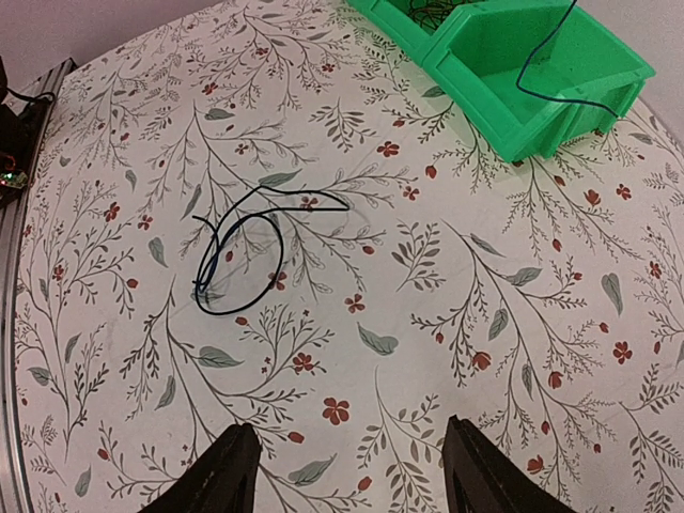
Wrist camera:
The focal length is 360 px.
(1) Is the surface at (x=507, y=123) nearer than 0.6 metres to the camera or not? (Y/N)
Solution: Y.
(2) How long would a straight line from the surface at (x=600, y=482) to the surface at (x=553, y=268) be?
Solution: About 0.153 metres.
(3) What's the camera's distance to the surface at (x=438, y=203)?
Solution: About 0.257 metres.
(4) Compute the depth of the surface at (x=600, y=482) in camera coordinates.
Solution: About 0.162 metres.
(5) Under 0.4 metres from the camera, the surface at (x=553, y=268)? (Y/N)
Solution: Y.
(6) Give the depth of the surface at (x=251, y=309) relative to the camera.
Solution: About 0.234 metres.
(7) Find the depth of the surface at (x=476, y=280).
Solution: About 0.230 metres.
